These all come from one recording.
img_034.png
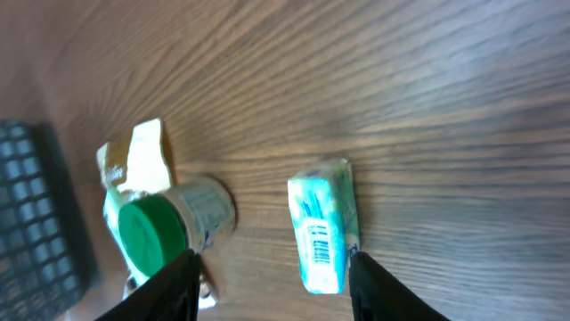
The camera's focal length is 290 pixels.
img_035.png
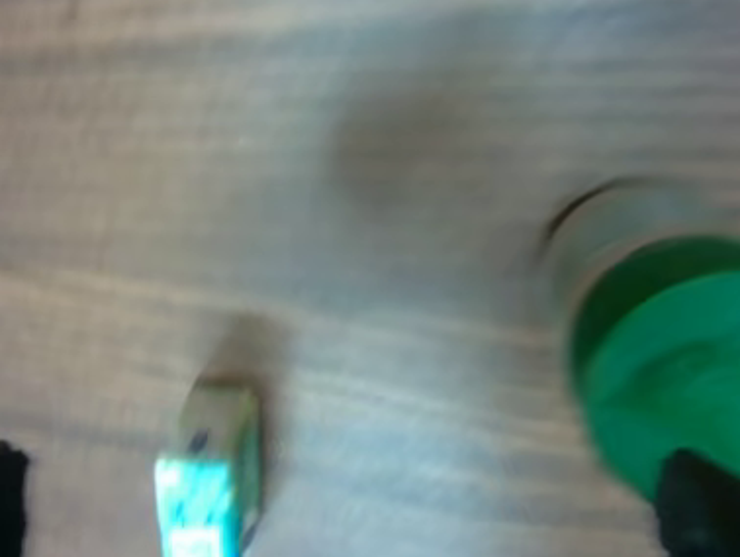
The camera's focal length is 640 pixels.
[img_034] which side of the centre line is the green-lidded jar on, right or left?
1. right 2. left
2
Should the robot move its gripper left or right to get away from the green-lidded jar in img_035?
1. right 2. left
2
